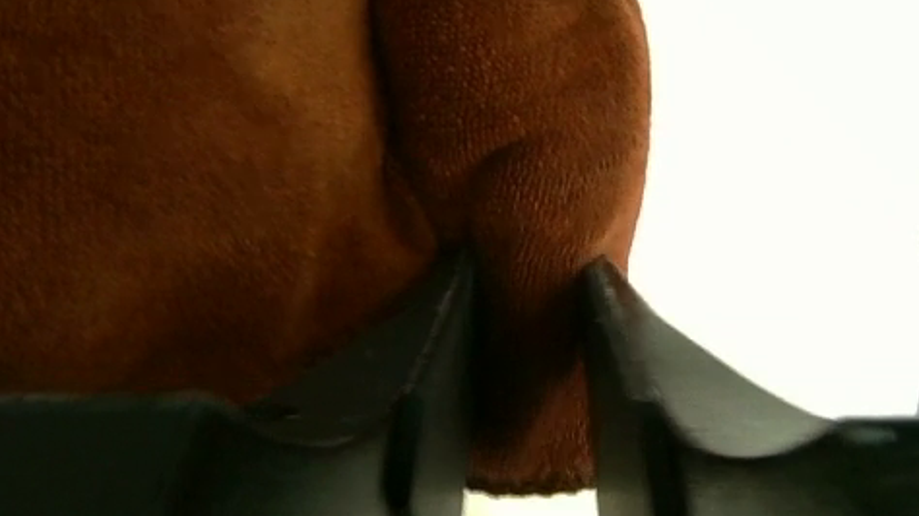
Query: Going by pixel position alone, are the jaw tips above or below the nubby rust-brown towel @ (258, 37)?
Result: below
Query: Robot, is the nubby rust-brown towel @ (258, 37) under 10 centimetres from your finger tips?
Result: yes
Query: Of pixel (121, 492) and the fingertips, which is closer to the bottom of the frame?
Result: pixel (121, 492)
